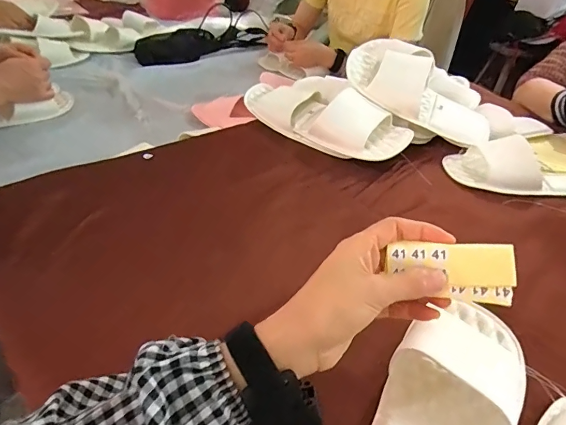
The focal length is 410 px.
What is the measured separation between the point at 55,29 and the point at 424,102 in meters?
1.042

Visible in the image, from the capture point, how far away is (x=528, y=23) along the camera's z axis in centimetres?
225.6

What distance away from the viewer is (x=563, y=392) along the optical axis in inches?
14.18

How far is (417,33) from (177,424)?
1.173 meters

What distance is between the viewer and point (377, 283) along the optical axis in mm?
282

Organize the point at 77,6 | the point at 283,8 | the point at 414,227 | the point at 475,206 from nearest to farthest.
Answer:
the point at 414,227
the point at 475,206
the point at 77,6
the point at 283,8

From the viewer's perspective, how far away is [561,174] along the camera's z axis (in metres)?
0.635

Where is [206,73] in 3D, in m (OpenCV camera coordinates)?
(-0.210, -0.382, 1.143)

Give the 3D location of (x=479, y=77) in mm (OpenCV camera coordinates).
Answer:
(1182, -812, 2491)

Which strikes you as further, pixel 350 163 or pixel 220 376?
pixel 350 163

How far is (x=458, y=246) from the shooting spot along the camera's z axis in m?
0.298

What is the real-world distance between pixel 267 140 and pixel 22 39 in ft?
2.890

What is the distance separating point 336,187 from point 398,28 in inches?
29.72

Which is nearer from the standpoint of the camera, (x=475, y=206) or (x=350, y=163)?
(x=475, y=206)

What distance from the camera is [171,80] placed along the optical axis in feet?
3.581

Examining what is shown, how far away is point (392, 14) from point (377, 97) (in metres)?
0.599

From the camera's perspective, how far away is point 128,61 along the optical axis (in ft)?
3.563

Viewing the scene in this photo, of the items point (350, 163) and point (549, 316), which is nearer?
point (549, 316)

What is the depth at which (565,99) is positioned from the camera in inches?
29.97

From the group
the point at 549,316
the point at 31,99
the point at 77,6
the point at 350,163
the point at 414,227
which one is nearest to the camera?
the point at 414,227

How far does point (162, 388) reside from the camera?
256mm

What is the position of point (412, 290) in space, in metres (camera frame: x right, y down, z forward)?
(0.089, 0.054, 0.286)

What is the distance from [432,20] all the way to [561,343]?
133.2 centimetres
